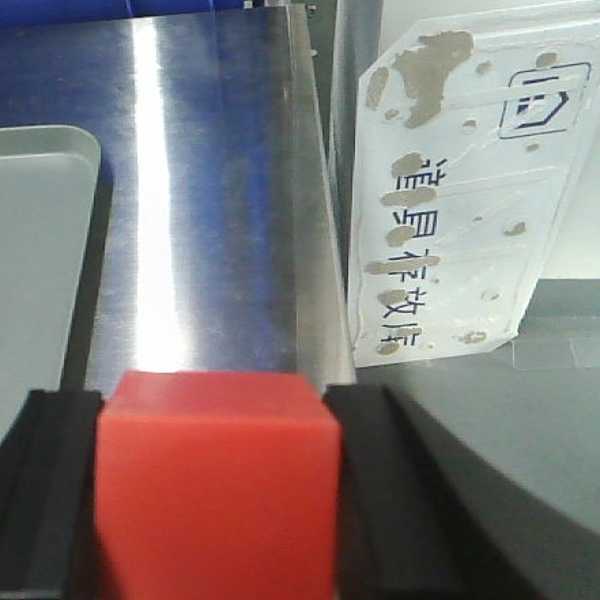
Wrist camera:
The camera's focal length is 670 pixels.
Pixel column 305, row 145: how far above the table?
0.0 centimetres
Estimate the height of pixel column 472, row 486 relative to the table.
19.3 centimetres
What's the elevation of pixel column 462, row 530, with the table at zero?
19.4 centimetres
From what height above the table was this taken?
27.7 centimetres
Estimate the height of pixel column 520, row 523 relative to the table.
19.7 centimetres
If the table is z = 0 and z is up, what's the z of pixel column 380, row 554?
19.2 centimetres
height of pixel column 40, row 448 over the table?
19.0 centimetres
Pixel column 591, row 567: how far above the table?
20.2 centimetres
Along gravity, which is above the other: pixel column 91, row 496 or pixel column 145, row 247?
pixel column 91, row 496
